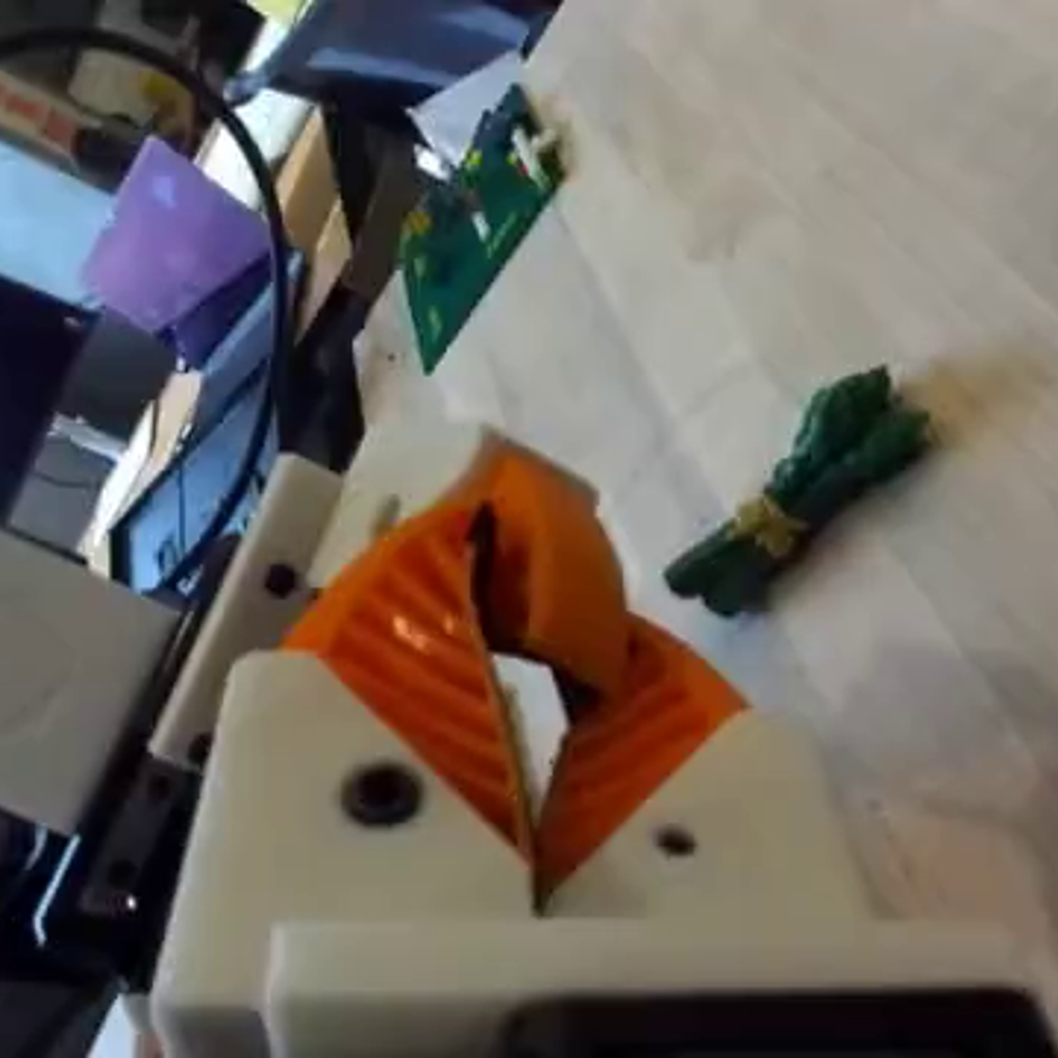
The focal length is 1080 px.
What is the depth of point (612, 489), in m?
0.480
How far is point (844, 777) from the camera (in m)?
0.319
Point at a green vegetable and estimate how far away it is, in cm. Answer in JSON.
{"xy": [800, 483], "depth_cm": 35.2}
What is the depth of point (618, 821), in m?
0.144
